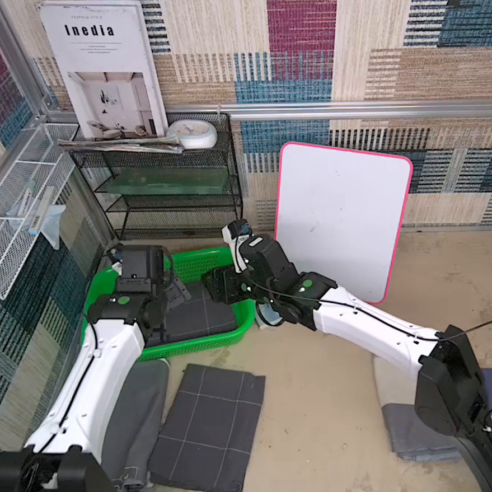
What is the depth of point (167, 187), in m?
0.957
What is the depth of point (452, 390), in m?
0.550
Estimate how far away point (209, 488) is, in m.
0.792
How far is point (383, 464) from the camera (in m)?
0.834
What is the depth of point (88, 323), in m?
0.545
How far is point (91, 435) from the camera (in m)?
0.440
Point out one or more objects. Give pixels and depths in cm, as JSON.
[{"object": "black wire shelf rack", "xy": [193, 192], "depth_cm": 95.3}]
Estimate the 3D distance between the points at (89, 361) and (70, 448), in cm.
10.7
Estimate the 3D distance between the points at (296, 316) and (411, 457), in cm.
40.7
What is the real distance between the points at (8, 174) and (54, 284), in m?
0.293
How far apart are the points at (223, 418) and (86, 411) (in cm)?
46.6
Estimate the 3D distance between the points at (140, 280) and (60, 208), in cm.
32.4
